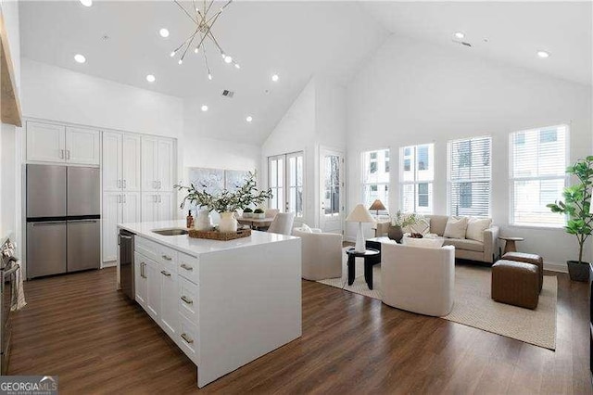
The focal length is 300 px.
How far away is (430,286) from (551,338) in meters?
1.02

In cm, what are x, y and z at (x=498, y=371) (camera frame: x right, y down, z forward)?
(146, 125, 213)

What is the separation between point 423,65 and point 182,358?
22.7ft

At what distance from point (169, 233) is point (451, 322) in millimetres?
3127

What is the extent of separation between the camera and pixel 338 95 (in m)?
7.66

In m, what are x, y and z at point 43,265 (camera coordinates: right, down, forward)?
(-3.88, 1.04, 4.52)

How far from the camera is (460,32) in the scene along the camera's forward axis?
15.7ft

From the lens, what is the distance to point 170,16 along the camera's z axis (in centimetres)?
455

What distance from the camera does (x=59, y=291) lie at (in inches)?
155

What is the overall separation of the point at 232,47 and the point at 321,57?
6.84 ft

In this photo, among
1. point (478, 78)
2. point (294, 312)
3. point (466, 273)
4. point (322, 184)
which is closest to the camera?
point (294, 312)

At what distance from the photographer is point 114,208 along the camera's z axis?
17.4ft

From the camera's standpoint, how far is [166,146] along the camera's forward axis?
6031mm

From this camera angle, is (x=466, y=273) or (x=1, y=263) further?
(x=466, y=273)

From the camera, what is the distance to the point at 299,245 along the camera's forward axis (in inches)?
103

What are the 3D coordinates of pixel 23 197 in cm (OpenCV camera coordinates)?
(-401, 1, 434)

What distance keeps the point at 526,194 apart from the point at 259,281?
17.5 feet

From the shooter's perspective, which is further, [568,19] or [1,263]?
[568,19]

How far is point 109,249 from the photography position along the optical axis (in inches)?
207

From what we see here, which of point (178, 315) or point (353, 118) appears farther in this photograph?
point (353, 118)

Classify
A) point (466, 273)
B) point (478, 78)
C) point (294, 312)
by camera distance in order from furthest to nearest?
point (478, 78) > point (466, 273) > point (294, 312)

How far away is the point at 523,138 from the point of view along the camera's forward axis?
530 cm

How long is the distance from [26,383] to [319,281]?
322 cm
